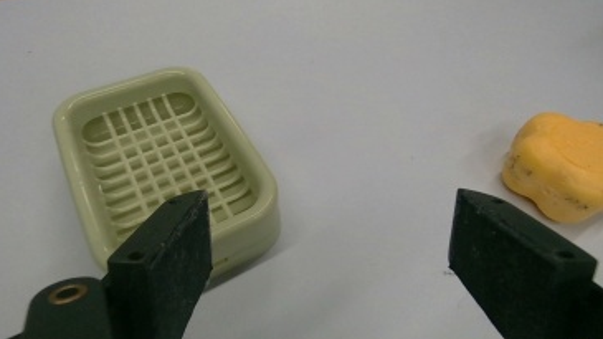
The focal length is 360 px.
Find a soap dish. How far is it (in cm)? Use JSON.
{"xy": [167, 167], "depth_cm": 19.2}
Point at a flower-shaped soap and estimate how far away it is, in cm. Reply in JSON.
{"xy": [572, 167], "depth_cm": 18.3}
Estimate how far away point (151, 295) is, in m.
0.067
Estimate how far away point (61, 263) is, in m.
0.175
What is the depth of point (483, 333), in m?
0.166
